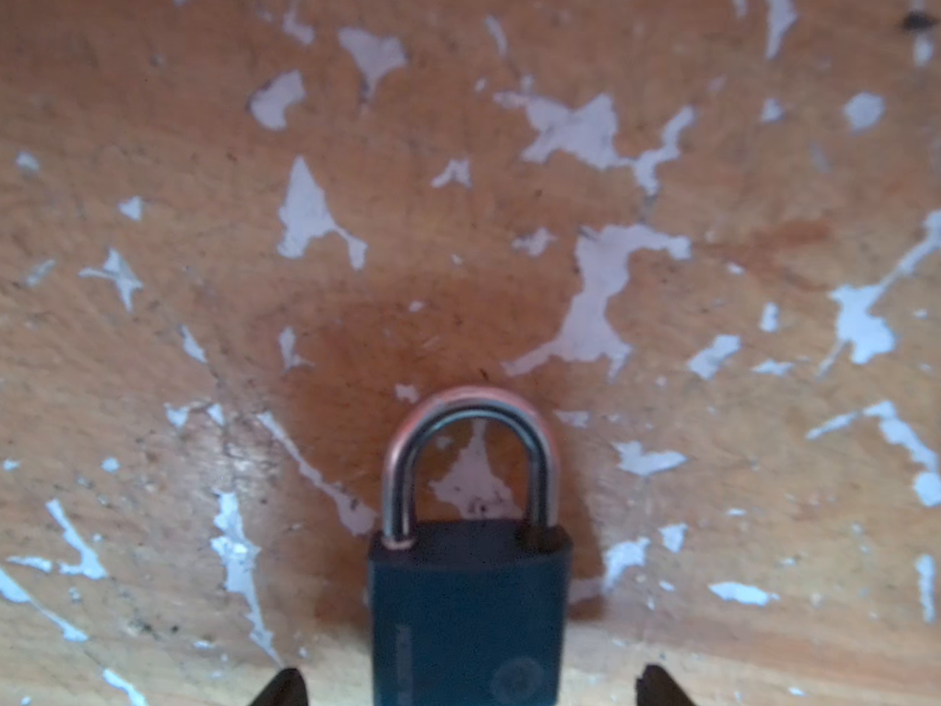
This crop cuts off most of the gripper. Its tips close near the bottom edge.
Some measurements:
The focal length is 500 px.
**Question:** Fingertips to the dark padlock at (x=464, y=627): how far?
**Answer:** 1.5 cm

